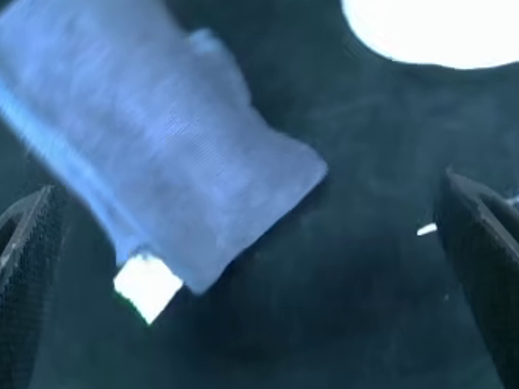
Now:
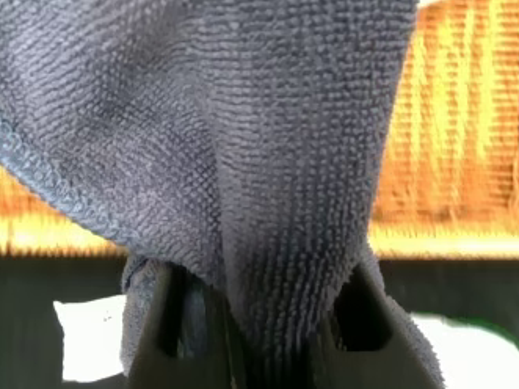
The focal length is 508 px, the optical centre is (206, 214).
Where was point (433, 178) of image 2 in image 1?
out of view
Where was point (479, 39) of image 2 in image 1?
out of view
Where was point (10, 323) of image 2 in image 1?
out of view
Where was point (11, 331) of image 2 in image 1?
out of view
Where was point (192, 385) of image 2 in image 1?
on the gripper
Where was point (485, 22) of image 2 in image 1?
out of view
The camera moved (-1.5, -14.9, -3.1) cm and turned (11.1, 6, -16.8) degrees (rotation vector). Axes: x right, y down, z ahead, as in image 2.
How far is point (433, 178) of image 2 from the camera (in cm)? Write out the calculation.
In image 1: out of view, so can't triangulate
Depth by eye ≈ 27.9 cm
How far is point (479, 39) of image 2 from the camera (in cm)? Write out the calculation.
In image 1: out of view, so can't triangulate
Depth by eye ≈ 27.7 cm
